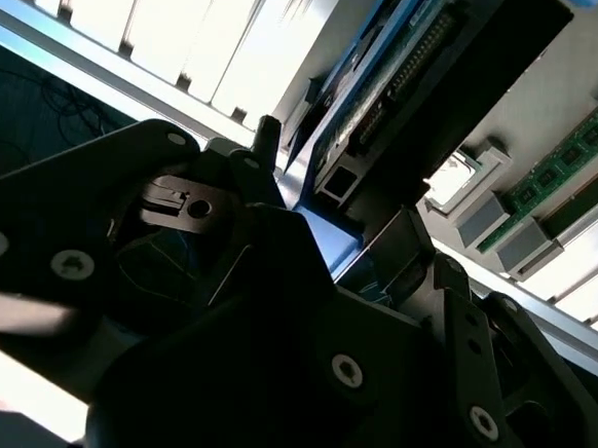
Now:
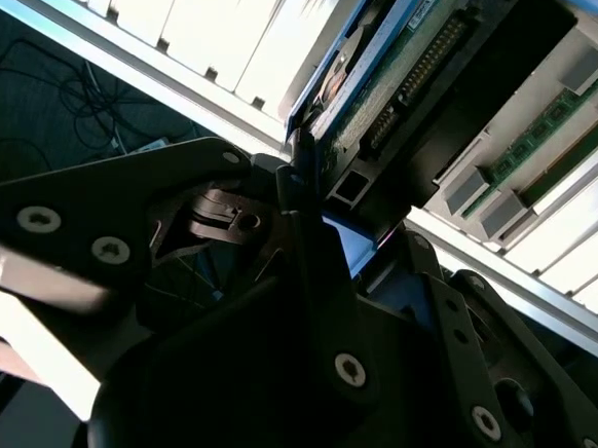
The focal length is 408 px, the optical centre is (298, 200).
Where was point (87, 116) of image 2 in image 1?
[72, 114]
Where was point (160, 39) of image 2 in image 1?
[123, 42]
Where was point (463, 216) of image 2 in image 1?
[480, 249]
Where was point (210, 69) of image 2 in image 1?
[182, 76]
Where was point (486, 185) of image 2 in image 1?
[506, 215]
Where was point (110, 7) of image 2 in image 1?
[61, 6]
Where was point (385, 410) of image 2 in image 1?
on the gripper
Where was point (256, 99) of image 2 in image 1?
[236, 110]
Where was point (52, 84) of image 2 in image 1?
[34, 82]
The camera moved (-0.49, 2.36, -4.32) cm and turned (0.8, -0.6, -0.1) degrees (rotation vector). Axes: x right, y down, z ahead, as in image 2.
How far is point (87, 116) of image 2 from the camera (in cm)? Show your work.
Match in image 1: (72, 114)
Lens distortion: small
Without the rotation = (72, 114) rotated by (-0.8, 0.6, 0.1) degrees = (78, 120)
Disparity in x = 78 − 87 = -9 px, too small to triangulate
Estimated depth ≈ 124.7 cm
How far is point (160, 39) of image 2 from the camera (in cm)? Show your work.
Match in image 1: (123, 42)
Lens distortion: small
Without the rotation = (123, 42) rotated by (-0.8, 0.6, 0.1) degrees = (129, 49)
Disparity in x = 129 − 160 = -31 px
Pixels from centre = 129 − 298 = -169 px
Depth = (focal length × move right − pixels from centre × move ahead) ÷ disparity = (408 × (-0.49) − (-169) × (-4.32)) ÷ (-31) = (-199.92 − 730.08) ÷ (-31) = -930 ÷ (-31) = 30.0 cm
